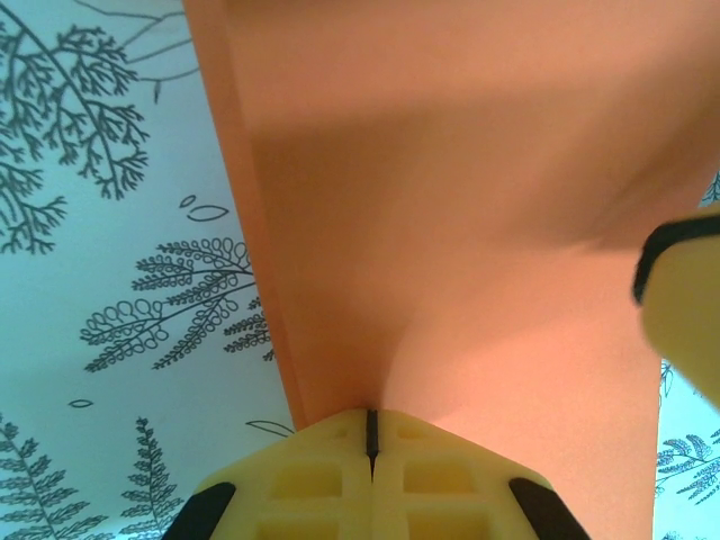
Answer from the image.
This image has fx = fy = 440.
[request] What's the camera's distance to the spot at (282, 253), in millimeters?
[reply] 77 mm
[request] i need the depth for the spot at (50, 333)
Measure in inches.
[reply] 2.7 in
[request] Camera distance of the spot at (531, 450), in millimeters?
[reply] 112 mm
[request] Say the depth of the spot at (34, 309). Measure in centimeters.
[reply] 6.8 cm
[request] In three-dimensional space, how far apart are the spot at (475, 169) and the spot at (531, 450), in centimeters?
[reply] 7.5 cm
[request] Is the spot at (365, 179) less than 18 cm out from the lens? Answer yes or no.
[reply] Yes
